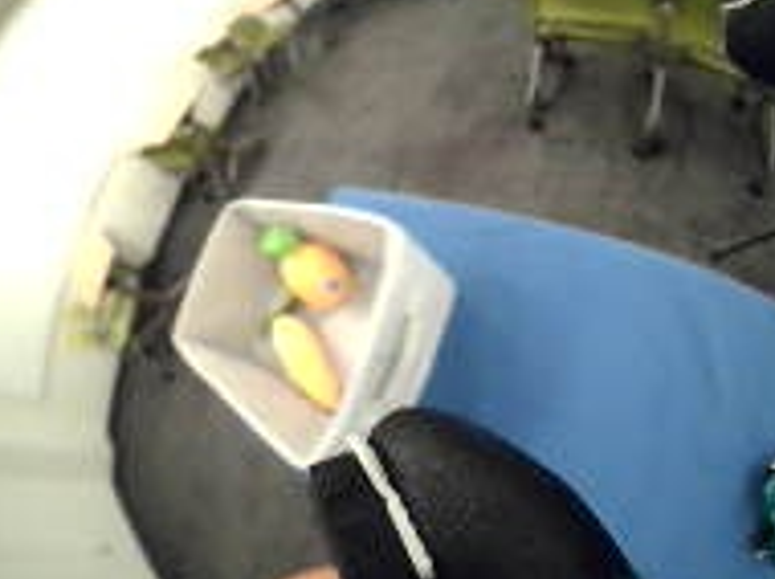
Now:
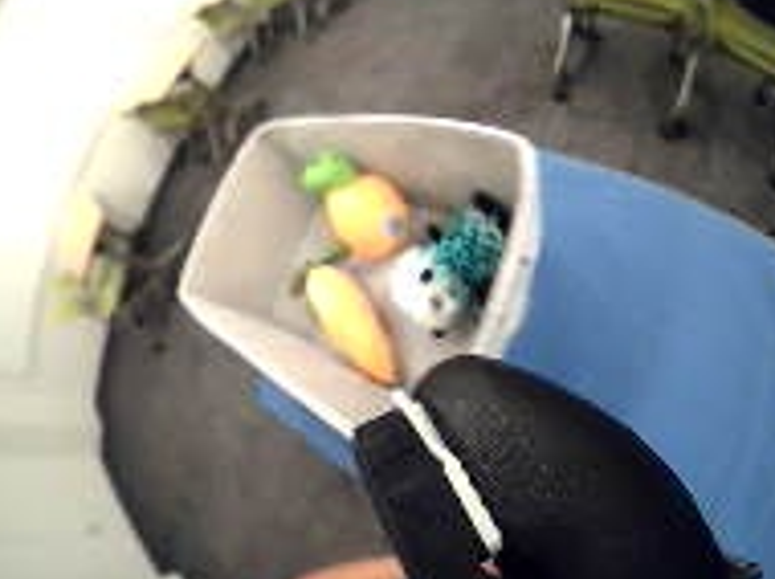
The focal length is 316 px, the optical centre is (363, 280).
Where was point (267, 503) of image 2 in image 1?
[268, 525]
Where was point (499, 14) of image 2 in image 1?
[479, 46]
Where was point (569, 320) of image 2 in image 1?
[479, 352]
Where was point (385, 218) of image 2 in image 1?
[324, 280]
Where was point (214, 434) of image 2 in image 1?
[219, 460]
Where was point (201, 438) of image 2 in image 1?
[207, 464]
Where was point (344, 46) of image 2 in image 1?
[335, 87]
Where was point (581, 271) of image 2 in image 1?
[492, 309]
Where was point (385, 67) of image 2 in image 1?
[372, 106]
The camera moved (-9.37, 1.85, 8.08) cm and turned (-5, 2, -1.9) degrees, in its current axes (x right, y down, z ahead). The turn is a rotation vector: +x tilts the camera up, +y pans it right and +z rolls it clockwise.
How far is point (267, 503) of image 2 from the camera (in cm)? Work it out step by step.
Same point in image 1: (268, 525)
Lens distortion: too large to triangulate
Depth by eye ≈ 123.6 cm
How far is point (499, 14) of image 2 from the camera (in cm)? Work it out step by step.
Same point in image 1: (479, 46)
Lens distortion: too large to triangulate
Depth by eye ≈ 139.8 cm
